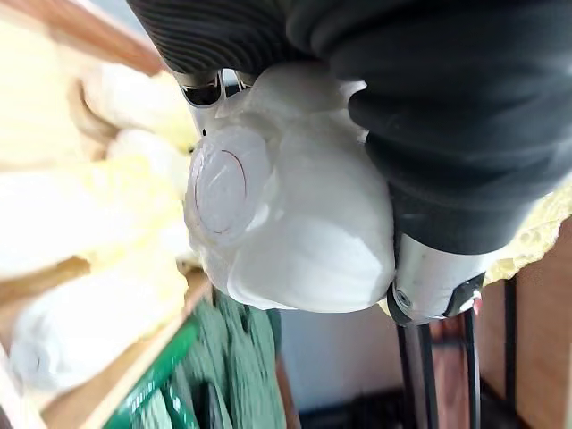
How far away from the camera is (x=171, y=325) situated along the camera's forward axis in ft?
0.880

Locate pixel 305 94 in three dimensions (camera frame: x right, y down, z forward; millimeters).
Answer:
(3, -35, 72)

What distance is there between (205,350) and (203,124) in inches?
11.97

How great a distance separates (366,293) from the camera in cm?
8.6

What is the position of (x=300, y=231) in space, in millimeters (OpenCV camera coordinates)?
(2, 2, 74)

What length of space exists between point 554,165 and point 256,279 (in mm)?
75

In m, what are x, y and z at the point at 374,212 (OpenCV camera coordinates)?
(0.023, -0.003, 0.076)

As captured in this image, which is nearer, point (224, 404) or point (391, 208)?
point (391, 208)

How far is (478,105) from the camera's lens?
4.8cm

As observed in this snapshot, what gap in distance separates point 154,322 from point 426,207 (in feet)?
0.808

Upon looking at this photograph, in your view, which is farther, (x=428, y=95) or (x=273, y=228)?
(x=273, y=228)

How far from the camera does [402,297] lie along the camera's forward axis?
0.286ft

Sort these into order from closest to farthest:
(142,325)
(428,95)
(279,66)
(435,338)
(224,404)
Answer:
(428,95) → (279,66) → (142,325) → (224,404) → (435,338)

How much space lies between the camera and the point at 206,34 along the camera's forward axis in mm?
70

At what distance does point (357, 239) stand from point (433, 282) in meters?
0.025

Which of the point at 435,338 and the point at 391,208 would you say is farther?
the point at 435,338

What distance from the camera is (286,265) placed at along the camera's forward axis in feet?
0.254

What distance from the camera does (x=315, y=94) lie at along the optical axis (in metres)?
0.072

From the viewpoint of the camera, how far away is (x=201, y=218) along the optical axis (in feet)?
0.281

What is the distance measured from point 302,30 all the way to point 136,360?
255 mm

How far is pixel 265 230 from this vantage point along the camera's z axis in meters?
0.077

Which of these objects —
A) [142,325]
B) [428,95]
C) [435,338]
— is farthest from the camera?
[435,338]
